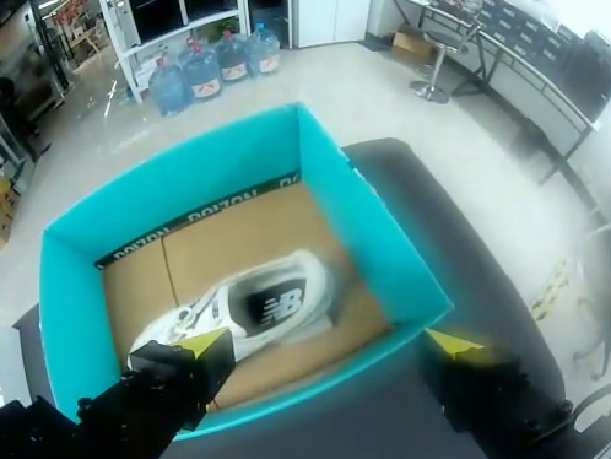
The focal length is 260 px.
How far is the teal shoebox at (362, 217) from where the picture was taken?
Estimated at 0.269m.
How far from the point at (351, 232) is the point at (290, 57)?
2.531m
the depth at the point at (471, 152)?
It's roughly 1.546m from the lens.
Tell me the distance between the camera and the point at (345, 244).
Somewhere near 0.355m.
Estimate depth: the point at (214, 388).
It's 0.084m away.
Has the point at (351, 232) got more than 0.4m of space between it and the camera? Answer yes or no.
no
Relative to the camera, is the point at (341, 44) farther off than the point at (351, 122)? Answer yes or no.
yes
